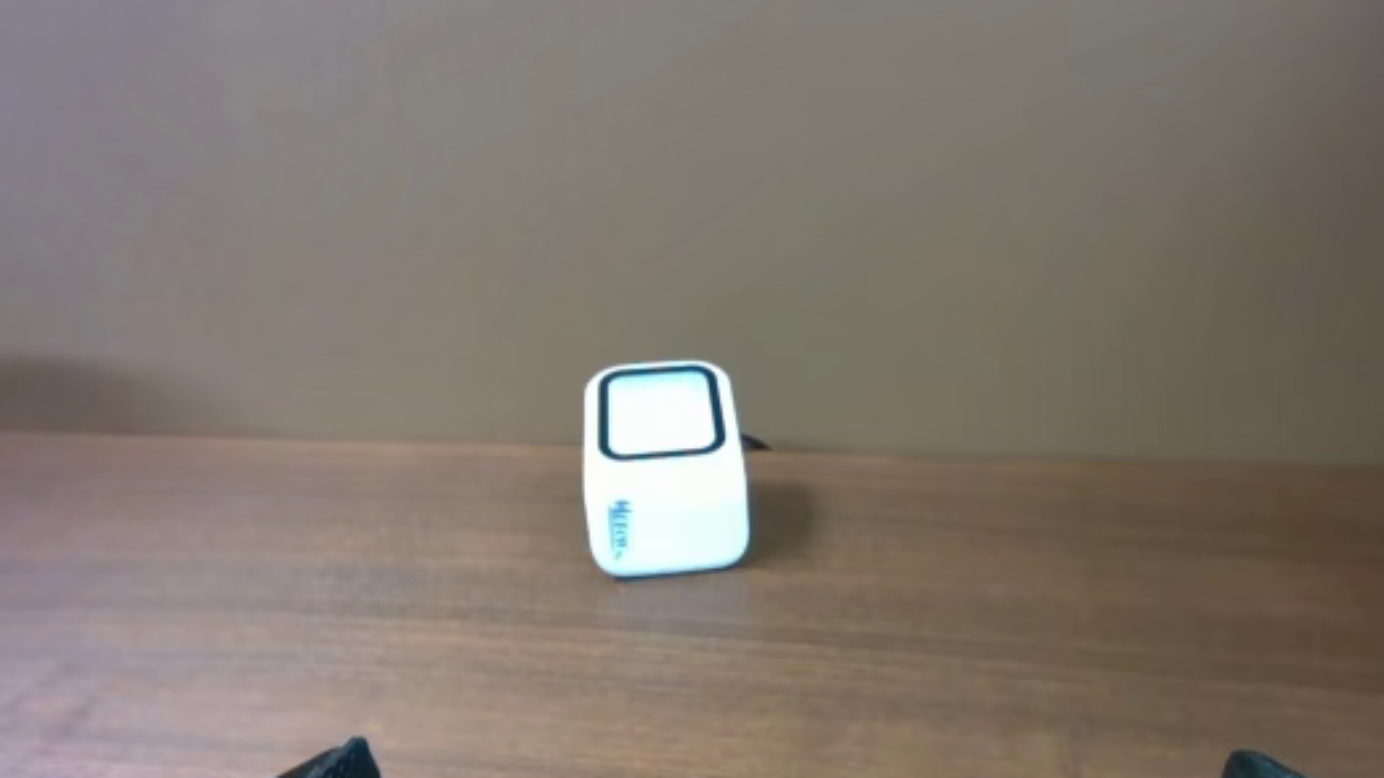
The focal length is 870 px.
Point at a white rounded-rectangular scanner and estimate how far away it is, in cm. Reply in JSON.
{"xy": [660, 460], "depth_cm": 48.3}
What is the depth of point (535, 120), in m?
0.565
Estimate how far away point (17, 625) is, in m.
0.461
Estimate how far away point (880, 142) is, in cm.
54.5
